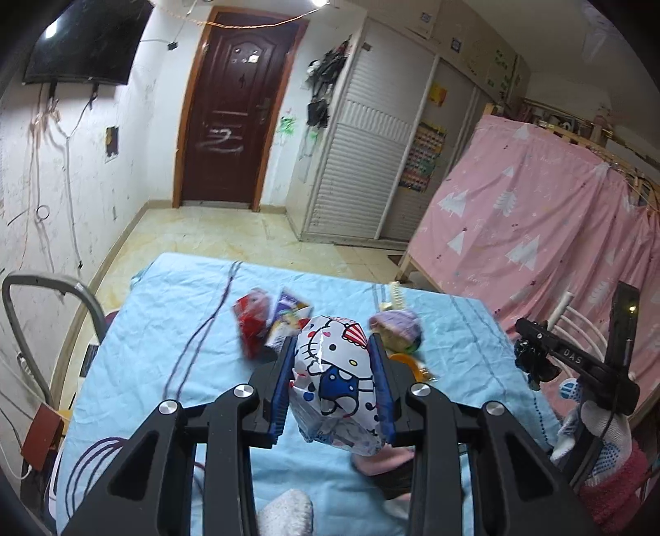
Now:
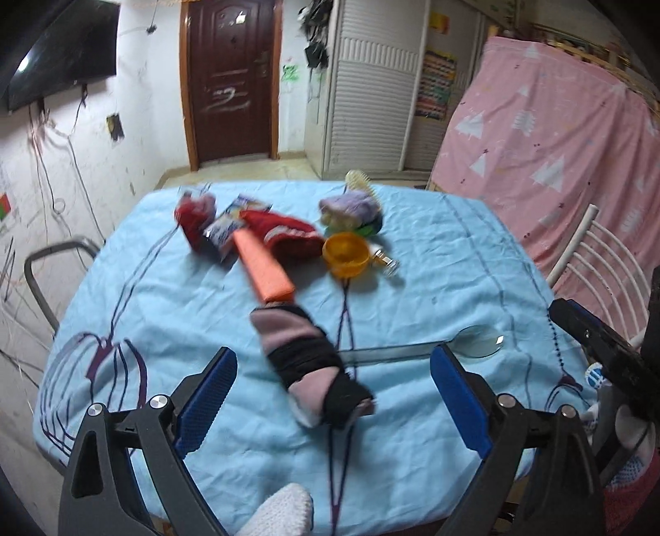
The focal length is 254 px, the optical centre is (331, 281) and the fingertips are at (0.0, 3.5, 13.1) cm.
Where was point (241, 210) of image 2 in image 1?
[298, 318]
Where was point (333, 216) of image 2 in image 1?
[385, 333]
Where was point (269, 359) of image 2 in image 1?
[369, 478]
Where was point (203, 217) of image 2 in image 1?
[262, 324]
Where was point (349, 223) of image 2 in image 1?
[402, 344]
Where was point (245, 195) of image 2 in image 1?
[287, 290]
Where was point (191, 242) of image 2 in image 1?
[250, 349]
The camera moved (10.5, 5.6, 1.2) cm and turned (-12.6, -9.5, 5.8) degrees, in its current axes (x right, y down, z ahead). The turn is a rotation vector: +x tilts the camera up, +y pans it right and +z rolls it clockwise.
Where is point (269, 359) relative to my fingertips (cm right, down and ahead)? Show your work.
In image 1: (369, 478)
Lens distortion: too large to triangulate
Estimated depth ≈ 14.1 cm
Right of the camera ≈ -3.6 cm
Down from the camera ≈ 4.6 cm
From the fingertips = (right, down, depth) - fingertips = (-3.6, 4.6, 14.1) - (0.0, 3.5, 13.1) = (-3.6, 1.1, 1.0) cm
Would closing now pinch that exact spot? maybe
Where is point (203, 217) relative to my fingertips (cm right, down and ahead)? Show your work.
In image 1: (262, 324)
Lens distortion: too large to triangulate
Estimated depth ≈ 22.1 cm
Right of the camera ≈ -12.6 cm
Down from the camera ≈ -6.2 cm
From the fingertips = (right, down, depth) - fingertips = (-12.6, -6.2, 22.1) - (0.0, 3.5, 13.1) = (-12.6, -9.7, 9.0) cm
Would closing now pinch that exact spot? no
